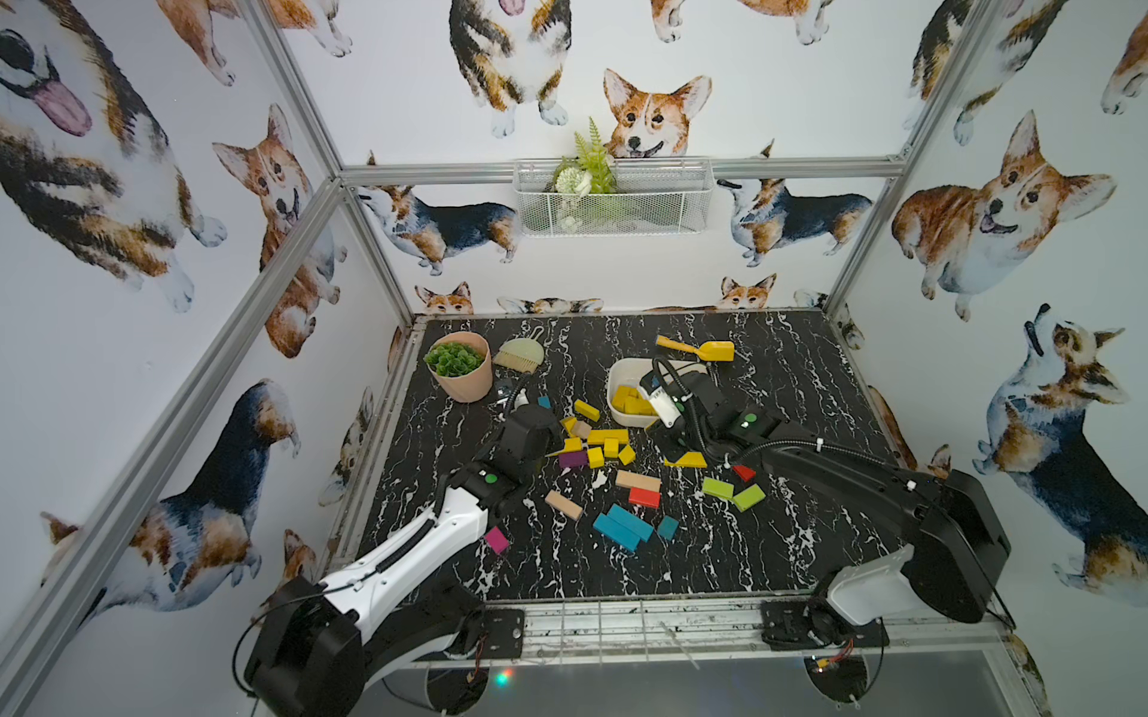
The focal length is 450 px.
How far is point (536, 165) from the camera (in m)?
0.935
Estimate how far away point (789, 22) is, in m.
0.772
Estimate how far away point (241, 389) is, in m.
0.682
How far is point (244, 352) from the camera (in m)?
0.649
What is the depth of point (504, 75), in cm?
82.3
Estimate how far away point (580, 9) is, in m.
0.754
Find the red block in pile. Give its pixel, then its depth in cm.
(638, 495), 90.4 cm
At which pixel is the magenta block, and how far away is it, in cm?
(494, 538), 85.8 cm
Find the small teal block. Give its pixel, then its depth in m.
(668, 527), 0.857 m
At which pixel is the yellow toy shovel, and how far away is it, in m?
(711, 351), 1.153 m
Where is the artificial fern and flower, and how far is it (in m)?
(583, 185), 0.828 m
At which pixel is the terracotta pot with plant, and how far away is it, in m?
(461, 362), 0.975 m
